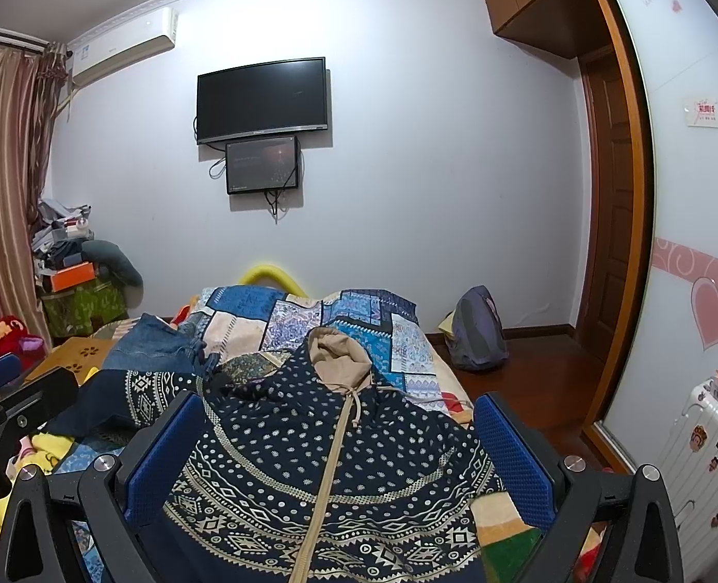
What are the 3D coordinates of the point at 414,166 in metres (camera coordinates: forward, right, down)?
(1.591, 0.304, -0.667)

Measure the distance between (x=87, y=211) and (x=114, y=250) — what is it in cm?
45.8

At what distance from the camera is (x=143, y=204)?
150.8 centimetres

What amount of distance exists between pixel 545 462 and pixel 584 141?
2343 mm

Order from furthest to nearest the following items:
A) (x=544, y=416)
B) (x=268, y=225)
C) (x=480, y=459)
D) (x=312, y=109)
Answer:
(x=268, y=225) > (x=312, y=109) > (x=544, y=416) > (x=480, y=459)

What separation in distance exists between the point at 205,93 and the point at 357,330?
149.1cm

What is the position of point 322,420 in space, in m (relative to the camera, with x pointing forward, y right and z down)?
(0.495, -0.060, 0.215)

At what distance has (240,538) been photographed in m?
0.236

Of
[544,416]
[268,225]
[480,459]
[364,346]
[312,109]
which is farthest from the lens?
[268,225]

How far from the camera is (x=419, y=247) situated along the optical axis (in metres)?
1.730

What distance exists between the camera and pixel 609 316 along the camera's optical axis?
5.006ft

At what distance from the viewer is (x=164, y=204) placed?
152.7 cm

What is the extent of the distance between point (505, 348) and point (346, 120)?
1498 millimetres

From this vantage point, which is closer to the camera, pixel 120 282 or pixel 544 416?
pixel 544 416

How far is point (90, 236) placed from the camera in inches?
54.06

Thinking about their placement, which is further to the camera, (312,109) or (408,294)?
(408,294)

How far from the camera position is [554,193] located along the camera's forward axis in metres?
1.676

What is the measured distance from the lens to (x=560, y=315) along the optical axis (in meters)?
1.954

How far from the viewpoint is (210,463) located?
1.208 ft

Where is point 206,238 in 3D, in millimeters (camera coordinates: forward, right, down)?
(1618, -851, -307)

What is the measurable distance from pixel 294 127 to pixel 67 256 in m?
1.413

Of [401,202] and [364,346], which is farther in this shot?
[401,202]

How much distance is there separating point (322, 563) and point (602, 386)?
123.2cm
